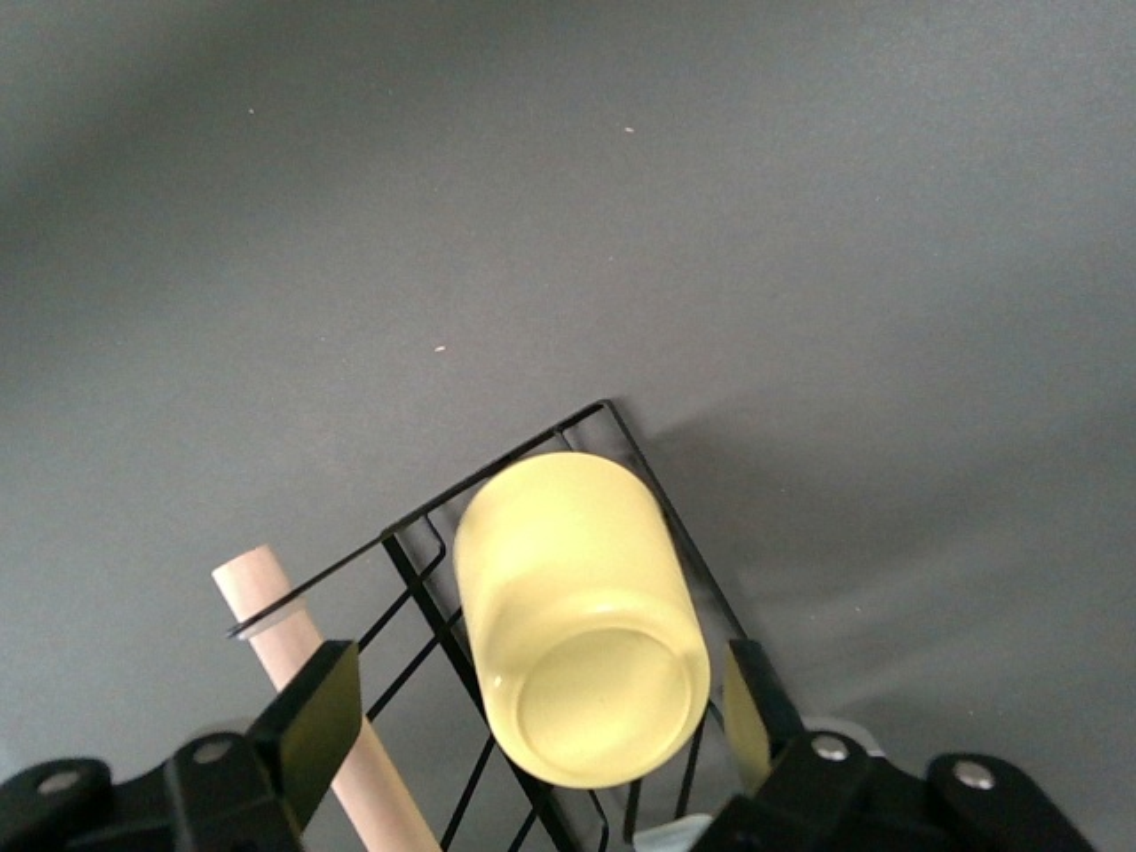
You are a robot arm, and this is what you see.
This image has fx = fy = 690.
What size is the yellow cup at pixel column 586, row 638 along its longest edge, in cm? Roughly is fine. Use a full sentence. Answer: The overall length of the yellow cup at pixel column 586, row 638 works out to 10 cm.
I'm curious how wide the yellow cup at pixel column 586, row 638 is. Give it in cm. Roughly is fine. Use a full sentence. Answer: The yellow cup at pixel column 586, row 638 is approximately 6 cm in width.
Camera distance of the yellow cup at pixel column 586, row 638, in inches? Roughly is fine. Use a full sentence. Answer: The camera sees the yellow cup at pixel column 586, row 638 at a depth of 7 in.
